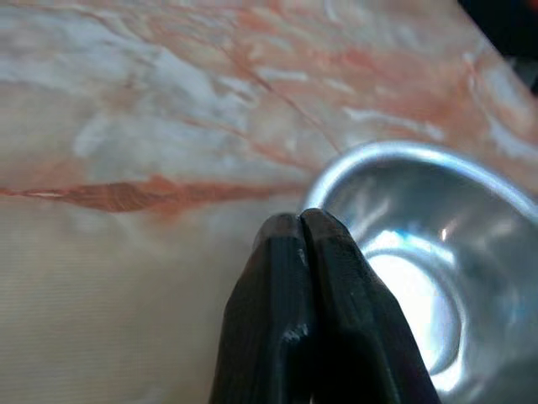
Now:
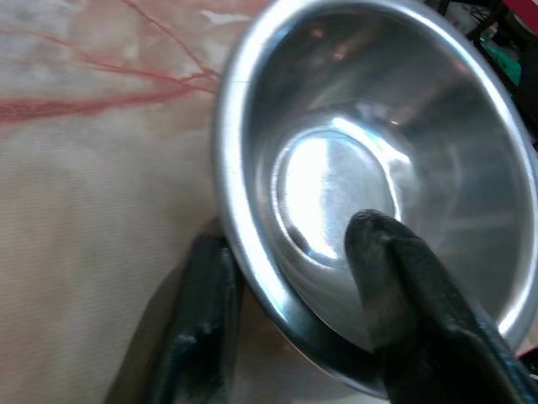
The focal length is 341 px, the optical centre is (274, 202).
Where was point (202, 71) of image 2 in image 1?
hidden
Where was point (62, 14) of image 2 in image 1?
[242, 111]
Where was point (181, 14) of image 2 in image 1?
[327, 110]
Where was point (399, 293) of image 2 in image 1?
on the gripper
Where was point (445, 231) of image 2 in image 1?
out of view
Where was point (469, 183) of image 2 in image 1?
out of view
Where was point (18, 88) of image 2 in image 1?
[214, 173]
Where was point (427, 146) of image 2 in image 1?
out of view
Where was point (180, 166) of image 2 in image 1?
hidden
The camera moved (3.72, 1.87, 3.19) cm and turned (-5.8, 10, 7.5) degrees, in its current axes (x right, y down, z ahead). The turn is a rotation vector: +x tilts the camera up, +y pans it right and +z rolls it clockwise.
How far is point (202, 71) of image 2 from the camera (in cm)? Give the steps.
Same point in image 1: hidden, so can't triangulate
Estimated depth ≈ 16.3 cm
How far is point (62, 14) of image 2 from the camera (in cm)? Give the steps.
Same point in image 1: (242, 111)
Lens distortion: small
With the camera's turn undone = (242, 111) rotated by (5.8, -10, -7.5) degrees = (163, 78)
Shift in x = 163 − 62 = 101 px
Pixels from centre = 163 − 274 = -111 px
Depth = (focal length × move right − pixels from centre × move ahead) ÷ shift = (341 × 3.72 − (-111) × 3.19) ÷ 101 = (1268.52 − (-354.09)) ÷ 101 = 1622.61 ÷ 101 = 16.1 cm
